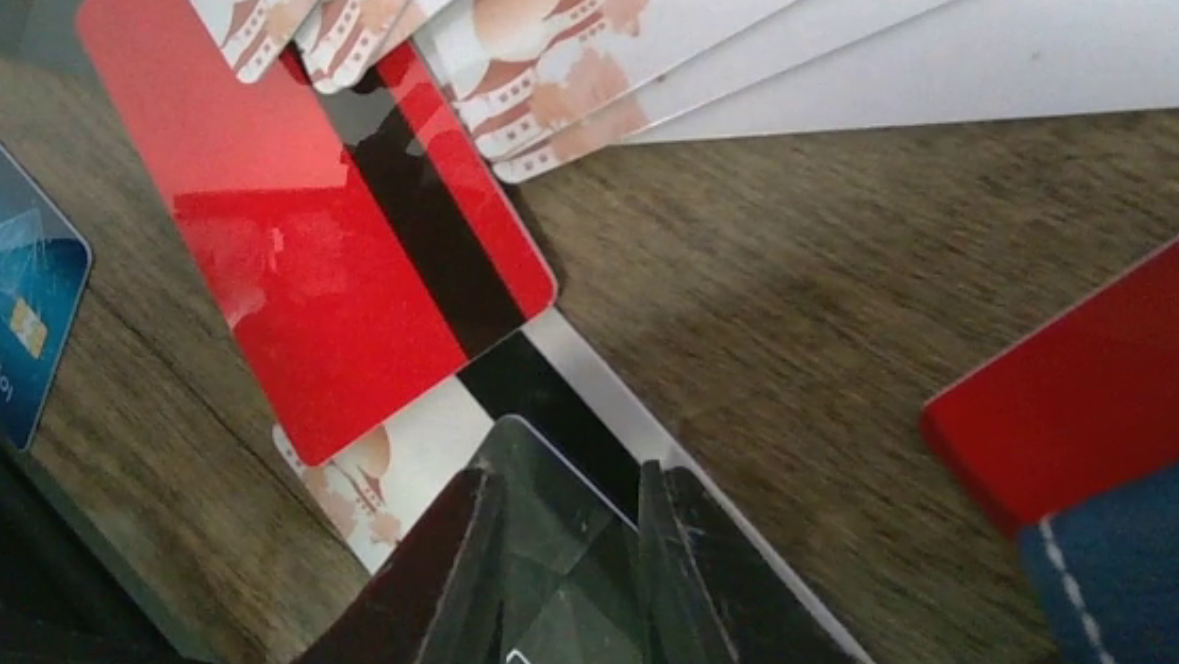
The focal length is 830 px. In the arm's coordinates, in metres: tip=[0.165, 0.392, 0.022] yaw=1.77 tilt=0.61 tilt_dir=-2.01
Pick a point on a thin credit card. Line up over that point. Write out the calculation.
Thin credit card: pixel (367, 260)
Where the gripper would land: (602, 496)
Offset right in the image ≈ -0.034 m
Offset up in the image ≈ 0.026 m
Image right, in the arm's axes = (cos(yaw), sin(yaw)) = (cos(1.77), sin(1.77)) = (-0.198, 0.980)
Image up, in the arm's axes = (-sin(yaw), cos(yaw)) = (-0.980, -0.198)
Move = offset right × image right + offset up × image up = -0.034 × (-0.198, 0.980) + 0.026 × (-0.980, -0.198) = (-0.019, -0.038) m
New position = tip + move = (0.165, 0.392) + (-0.019, -0.038) = (0.146, 0.354) m
Distance to move = √((-0.019)² + (-0.038)²) = 0.042 m
Lined up before moving (within 0.02 m)? 0.042 ≥ 0.02, so no
